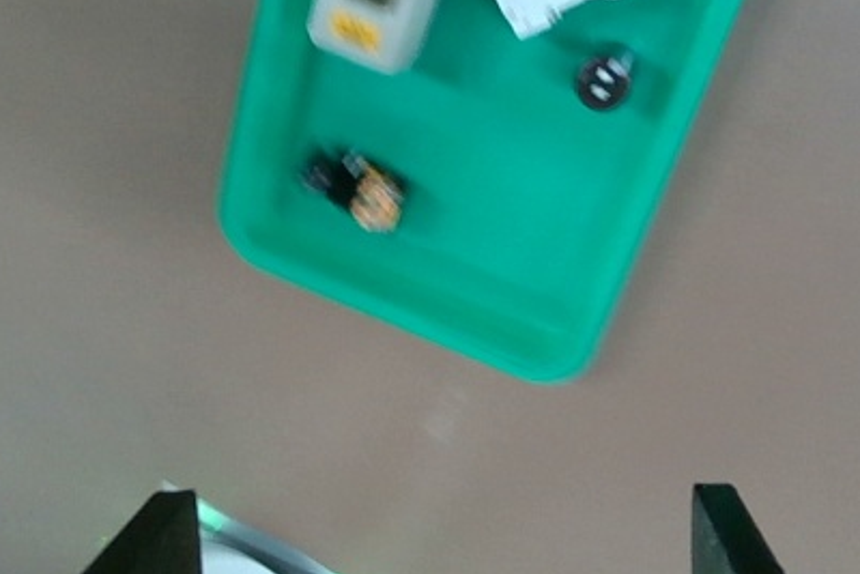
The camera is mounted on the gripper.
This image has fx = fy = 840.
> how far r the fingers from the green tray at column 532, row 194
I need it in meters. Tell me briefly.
0.369 metres in a straight line.
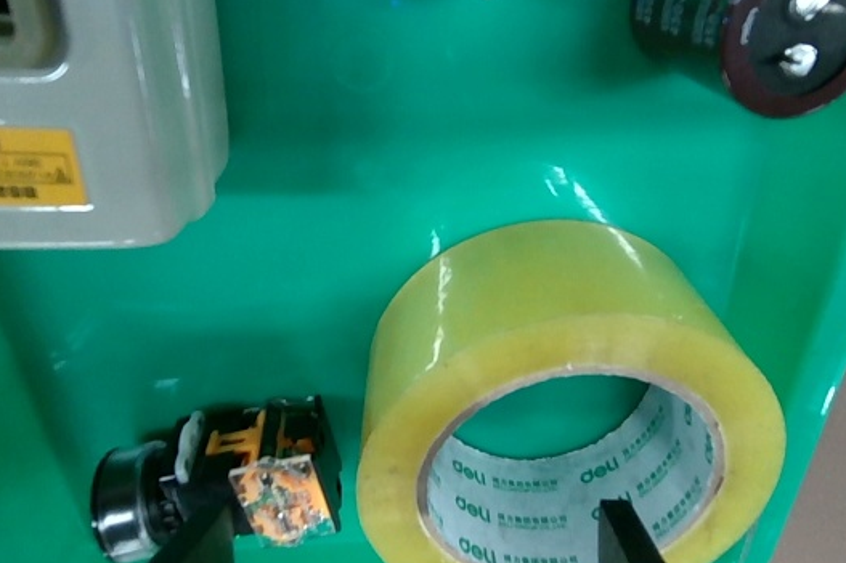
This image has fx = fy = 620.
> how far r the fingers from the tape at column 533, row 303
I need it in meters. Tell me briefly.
0.066 metres in a straight line.
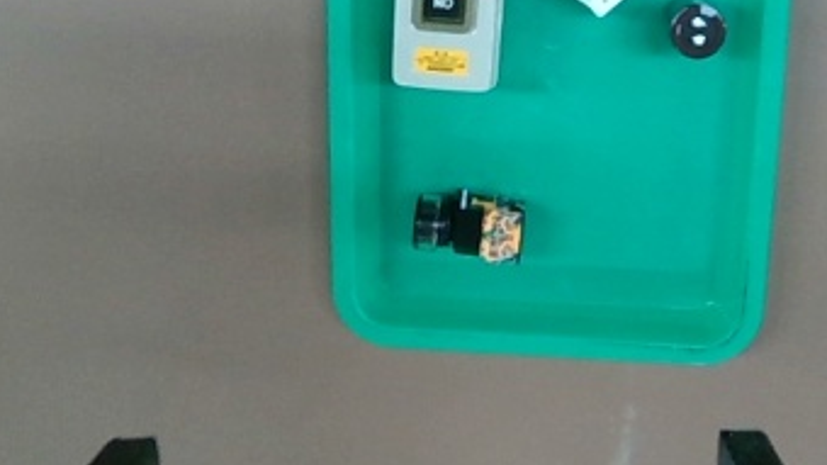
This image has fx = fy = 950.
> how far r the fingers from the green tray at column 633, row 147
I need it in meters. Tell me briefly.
0.423 metres in a straight line.
